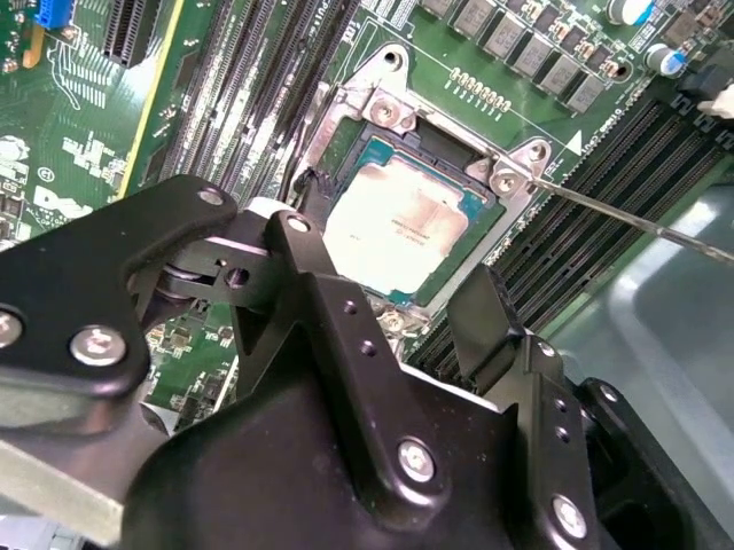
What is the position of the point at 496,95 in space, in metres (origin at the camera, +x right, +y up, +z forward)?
(0.040, 0.054, 0.140)

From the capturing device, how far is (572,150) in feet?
0.494

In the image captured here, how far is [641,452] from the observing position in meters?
0.101

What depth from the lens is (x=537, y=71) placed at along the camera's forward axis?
13.2cm

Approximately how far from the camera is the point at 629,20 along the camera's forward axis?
0.121 meters

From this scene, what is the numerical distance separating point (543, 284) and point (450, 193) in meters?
0.060

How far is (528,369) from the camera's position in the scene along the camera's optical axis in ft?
0.351

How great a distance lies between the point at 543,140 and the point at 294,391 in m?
0.119

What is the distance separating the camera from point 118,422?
6.3cm

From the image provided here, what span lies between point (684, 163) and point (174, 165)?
0.553 ft

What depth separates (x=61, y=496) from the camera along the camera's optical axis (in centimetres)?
5.6

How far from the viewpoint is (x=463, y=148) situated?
5.85 inches

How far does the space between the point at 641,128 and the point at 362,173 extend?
0.296 ft

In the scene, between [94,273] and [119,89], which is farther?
[119,89]

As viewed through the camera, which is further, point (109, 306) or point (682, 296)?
point (682, 296)

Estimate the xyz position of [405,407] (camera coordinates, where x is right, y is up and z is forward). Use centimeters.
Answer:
(0.6, -2.2, 7.2)
